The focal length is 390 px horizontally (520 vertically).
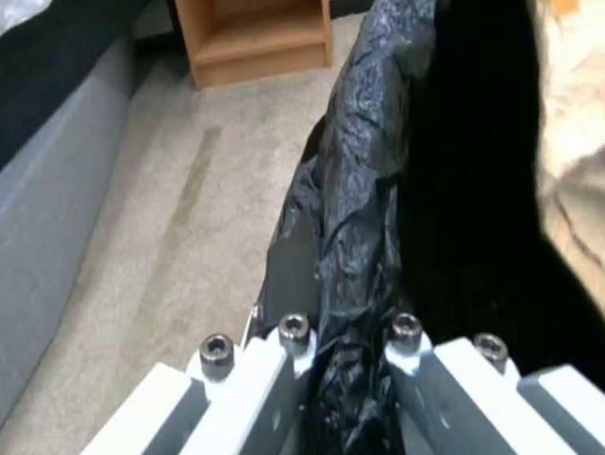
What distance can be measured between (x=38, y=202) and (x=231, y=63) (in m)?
0.63

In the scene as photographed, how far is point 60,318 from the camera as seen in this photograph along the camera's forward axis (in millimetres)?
609

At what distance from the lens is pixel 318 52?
3.505 feet

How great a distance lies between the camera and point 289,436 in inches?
3.77

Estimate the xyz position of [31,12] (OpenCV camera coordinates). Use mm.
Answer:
(-416, -247, 574)

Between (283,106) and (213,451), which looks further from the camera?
(283,106)

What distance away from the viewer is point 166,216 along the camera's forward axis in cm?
75.6

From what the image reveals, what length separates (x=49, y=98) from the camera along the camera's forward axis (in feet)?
2.17

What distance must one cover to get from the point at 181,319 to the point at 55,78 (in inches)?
16.41

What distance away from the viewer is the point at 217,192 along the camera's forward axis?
78.2 centimetres

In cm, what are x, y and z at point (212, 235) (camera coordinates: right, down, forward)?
(-16.5, 1.1, 70.0)

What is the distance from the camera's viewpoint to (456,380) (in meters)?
0.08

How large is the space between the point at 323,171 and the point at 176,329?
506 millimetres

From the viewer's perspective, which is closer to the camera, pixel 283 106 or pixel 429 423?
pixel 429 423

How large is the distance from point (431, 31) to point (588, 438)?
0.10 m

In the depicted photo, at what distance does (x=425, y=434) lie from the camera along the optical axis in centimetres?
9.1

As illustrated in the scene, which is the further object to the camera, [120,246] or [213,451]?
[120,246]

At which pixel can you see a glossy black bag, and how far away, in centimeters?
[369, 148], 11.6 centimeters
